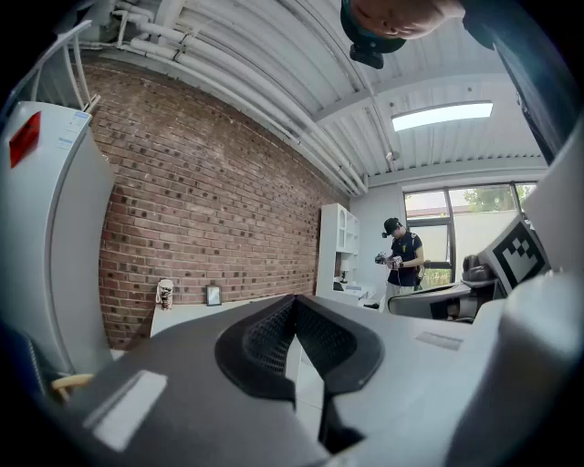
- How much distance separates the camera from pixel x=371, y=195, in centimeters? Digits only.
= 252.9
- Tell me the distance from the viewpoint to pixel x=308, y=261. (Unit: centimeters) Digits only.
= 174.0
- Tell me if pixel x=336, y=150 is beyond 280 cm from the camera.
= no
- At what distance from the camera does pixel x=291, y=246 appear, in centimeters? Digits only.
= 152.2
